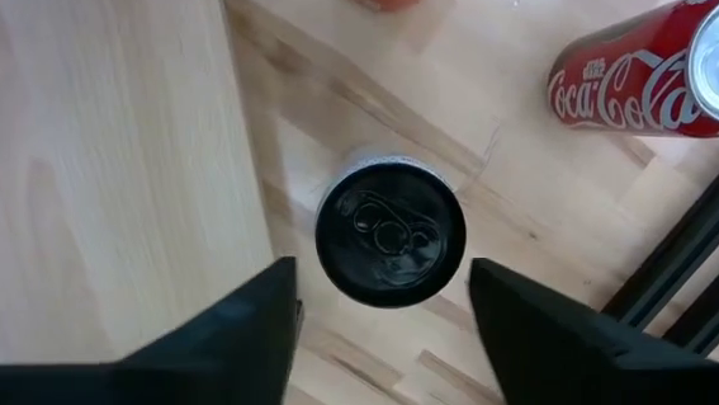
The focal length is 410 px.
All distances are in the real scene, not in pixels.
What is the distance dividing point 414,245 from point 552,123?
7.76 inches

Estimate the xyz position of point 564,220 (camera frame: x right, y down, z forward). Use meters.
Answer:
(0.153, 0.013, 0.308)

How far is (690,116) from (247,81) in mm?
251

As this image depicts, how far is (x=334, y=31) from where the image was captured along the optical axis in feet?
0.926

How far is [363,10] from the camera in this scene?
0.917 ft

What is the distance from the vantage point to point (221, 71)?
243 mm

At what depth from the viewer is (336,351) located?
0.328 meters

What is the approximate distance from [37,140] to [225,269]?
0.139m

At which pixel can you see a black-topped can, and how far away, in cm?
(388, 232), 15.1 cm

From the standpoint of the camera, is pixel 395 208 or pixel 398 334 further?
pixel 398 334

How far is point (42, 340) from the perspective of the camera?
0.275 metres

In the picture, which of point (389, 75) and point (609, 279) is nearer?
point (389, 75)

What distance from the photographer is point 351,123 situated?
29.4 cm

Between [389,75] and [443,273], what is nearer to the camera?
[443,273]

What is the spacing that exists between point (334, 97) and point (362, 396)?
238 mm

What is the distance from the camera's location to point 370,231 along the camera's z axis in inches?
5.92

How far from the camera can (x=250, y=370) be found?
0.068m

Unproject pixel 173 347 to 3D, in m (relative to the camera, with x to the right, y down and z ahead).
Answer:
(-0.028, 0.022, 0.061)
